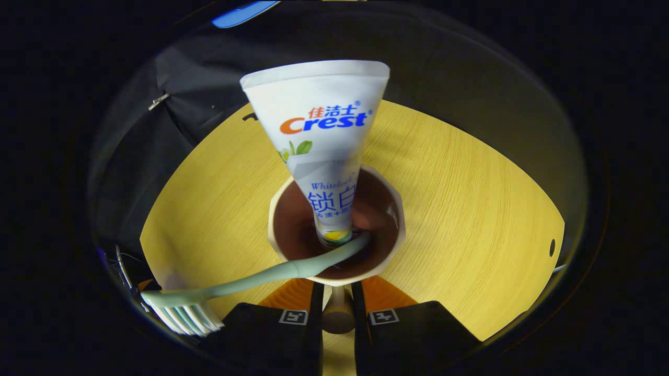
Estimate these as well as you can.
### Need depth of the point at (227,251) from the camera. Roughly is fine. Reply in plain English.
I'd say 8 inches.

### Need depth of the point at (231,246) from the camera. Roughly is fine. Reply in plain English.
I'd say 8 inches.

### Need depth of the point at (281,145) from the camera. Roughly is fine. Reply in plain English.
I'd say 2 inches.

### Need depth of the point at (385,136) from the camera. Roughly is fine. Reply in plain English.
I'd say 10 inches.

### Need depth of the point at (459,154) from the camera. Roughly is fine. Reply in plain English.
I'd say 9 inches.

